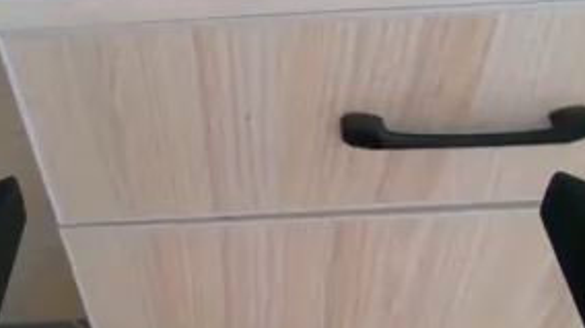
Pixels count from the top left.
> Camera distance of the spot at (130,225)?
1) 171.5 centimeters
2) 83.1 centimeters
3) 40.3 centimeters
3
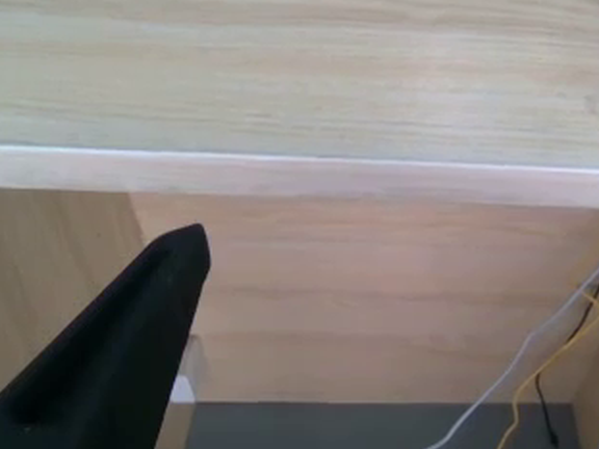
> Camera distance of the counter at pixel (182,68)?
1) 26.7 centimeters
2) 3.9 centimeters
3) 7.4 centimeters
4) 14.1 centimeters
1
